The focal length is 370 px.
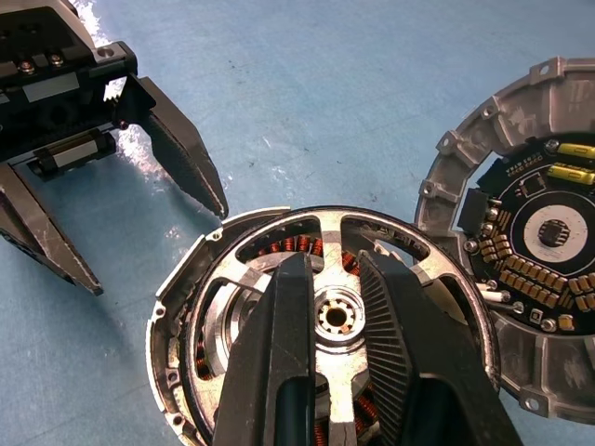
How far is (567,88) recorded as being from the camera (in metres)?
0.097

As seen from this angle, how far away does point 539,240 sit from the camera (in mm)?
104

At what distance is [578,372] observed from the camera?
0.089m

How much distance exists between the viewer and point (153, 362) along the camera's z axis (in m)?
0.110

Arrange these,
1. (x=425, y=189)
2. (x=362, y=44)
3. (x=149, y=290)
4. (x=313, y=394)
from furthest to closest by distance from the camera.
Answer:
(x=362, y=44)
(x=149, y=290)
(x=425, y=189)
(x=313, y=394)

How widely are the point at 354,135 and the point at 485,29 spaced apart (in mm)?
194

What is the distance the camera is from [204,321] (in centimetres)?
11.2

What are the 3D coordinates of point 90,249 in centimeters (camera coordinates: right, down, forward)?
(-9.4, 1.3, 17.1)

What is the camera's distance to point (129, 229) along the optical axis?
17.9 cm

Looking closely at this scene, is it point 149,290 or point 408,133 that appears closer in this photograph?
point 149,290

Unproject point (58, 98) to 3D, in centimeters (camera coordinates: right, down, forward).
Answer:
(-9.7, -5.1, 15.2)

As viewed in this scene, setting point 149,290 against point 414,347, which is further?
point 149,290

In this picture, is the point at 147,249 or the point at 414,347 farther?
the point at 147,249

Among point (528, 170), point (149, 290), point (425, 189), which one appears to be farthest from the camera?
point (149, 290)

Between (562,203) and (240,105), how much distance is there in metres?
0.189

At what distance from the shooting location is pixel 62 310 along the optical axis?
0.504 feet

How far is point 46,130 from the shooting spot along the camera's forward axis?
0.163 metres

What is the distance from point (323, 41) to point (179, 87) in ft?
0.397

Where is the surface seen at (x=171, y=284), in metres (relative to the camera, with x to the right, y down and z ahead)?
(-0.041, 0.022, 0.127)

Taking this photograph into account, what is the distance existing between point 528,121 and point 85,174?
0.662 feet

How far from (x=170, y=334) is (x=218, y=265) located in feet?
0.106

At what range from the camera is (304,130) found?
228 mm

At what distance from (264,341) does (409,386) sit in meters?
0.026
